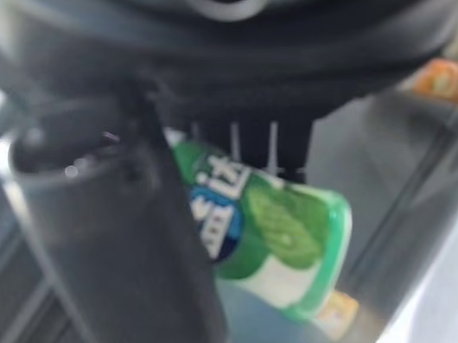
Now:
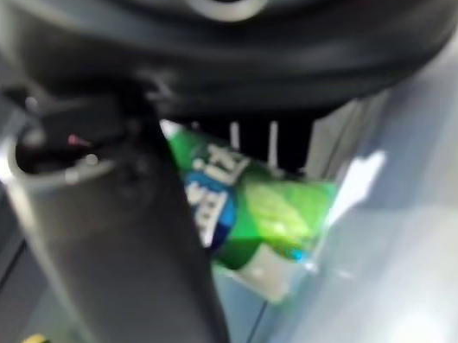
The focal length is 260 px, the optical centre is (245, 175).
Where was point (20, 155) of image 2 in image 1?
on the gripper
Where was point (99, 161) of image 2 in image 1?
on the gripper
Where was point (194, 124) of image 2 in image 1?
on the gripper
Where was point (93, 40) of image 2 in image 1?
on the gripper
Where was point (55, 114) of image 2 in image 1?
on the gripper
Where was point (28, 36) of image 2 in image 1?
on the gripper
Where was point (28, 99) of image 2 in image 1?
on the gripper
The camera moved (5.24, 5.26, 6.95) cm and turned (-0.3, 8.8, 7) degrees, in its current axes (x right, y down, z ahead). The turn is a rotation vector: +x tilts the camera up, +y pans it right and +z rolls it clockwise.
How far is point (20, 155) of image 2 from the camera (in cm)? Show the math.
In image 1: it moves with the camera, so can't triangulate
Depth by eye ≈ 5.4 cm
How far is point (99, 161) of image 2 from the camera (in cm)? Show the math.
In image 1: it moves with the camera, so can't triangulate
Depth by eye ≈ 5.4 cm
